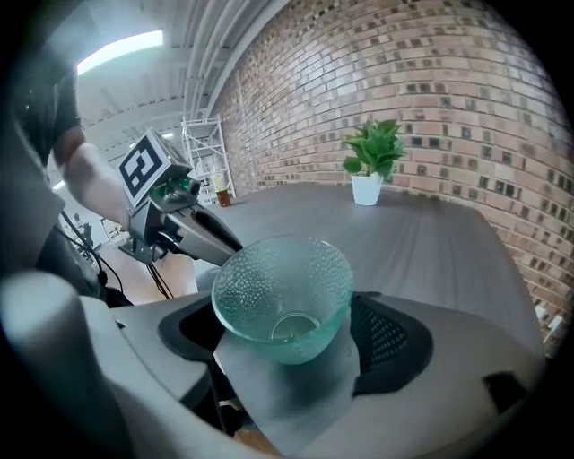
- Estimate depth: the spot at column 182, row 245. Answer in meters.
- 0.135 m
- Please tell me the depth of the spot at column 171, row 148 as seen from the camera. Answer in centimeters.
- 12.9 cm
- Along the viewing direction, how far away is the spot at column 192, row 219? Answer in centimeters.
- 14.9 cm
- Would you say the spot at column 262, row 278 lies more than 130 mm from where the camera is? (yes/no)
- no
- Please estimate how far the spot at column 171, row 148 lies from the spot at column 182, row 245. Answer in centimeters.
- 12.6 cm
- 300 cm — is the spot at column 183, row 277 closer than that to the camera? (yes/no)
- yes
